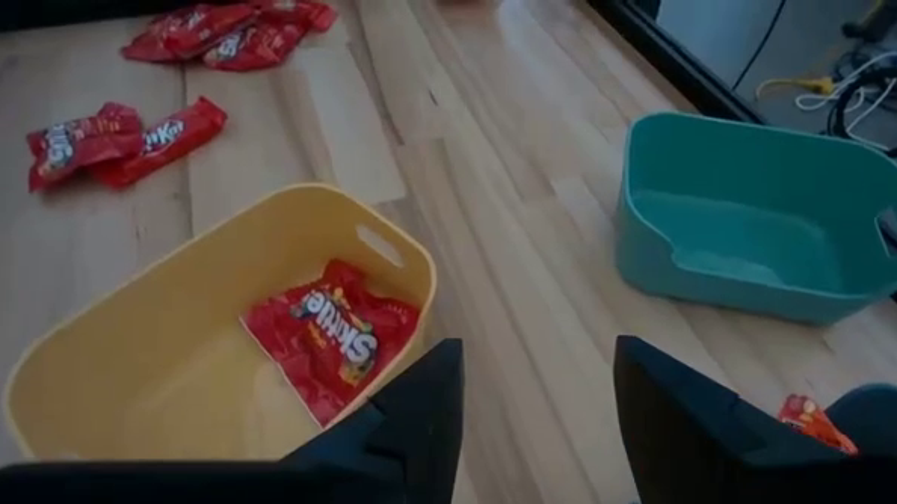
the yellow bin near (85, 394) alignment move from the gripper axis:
Left 17.9cm and down 6.4cm.
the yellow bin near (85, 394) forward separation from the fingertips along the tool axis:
8.0cm.
